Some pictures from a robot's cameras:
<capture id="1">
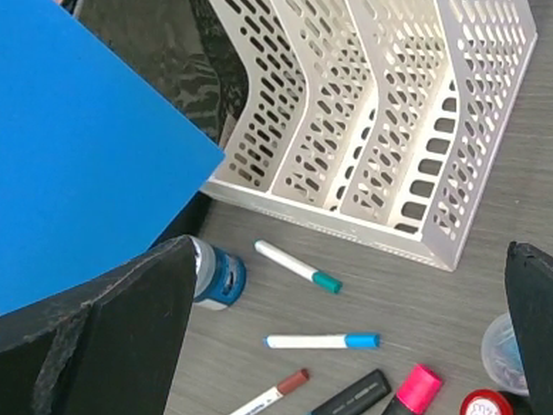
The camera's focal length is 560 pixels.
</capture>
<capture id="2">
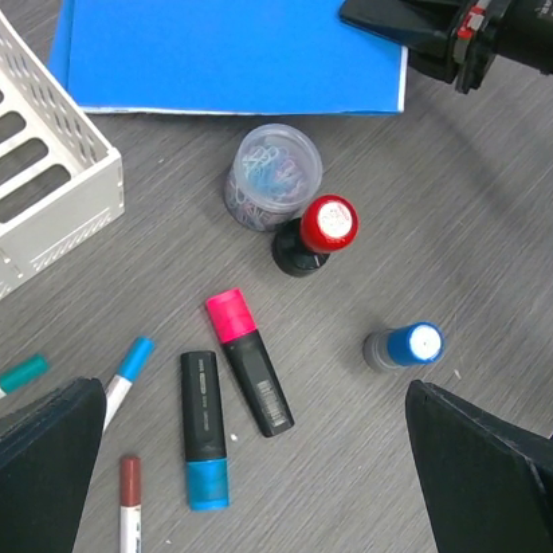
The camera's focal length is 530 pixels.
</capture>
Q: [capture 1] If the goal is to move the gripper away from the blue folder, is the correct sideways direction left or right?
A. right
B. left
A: A
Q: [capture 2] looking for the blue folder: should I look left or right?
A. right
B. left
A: B
